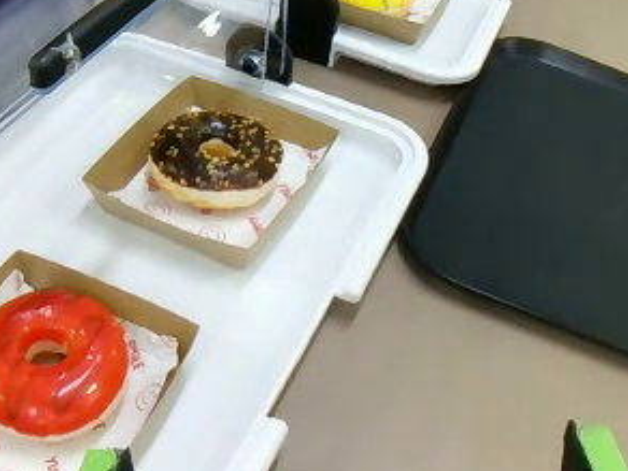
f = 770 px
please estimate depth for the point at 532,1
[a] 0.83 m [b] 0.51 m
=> [a]
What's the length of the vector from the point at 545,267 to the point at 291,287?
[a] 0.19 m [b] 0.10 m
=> [a]
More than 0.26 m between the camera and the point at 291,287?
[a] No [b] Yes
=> [b]
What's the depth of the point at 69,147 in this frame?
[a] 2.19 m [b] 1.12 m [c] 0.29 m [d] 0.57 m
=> [d]
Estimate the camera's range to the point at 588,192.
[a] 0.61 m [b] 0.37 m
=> [a]
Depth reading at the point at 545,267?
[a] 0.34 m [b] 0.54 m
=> [b]
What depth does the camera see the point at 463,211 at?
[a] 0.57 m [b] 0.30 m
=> [a]
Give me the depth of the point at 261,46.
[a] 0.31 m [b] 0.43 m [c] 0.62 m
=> [c]
